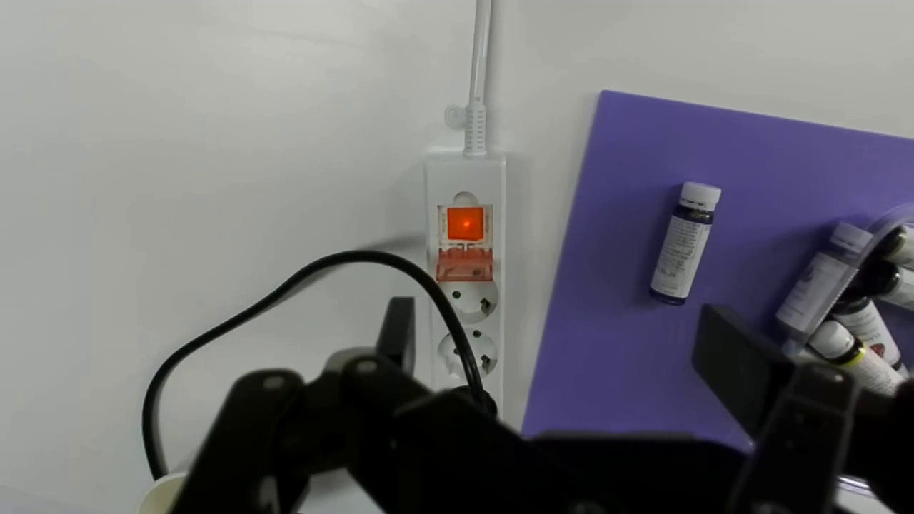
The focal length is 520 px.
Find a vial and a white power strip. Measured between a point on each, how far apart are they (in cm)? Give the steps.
Vial: at (693, 213), depth ≈ 32.5 cm
White power strip: at (465, 180), depth ≈ 30.6 cm
Gap across the image ≈ 14.3 cm
Depth gap = 32.5 - 30.6 = 1.9 cm
Straight-line distance = sqrt(gap across the image^2 + depth gap^2) = sqrt(14.3^2 + 1.9^2) = 14.4 cm
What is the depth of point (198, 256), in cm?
36.8
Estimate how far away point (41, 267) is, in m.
0.375
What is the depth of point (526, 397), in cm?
39.7
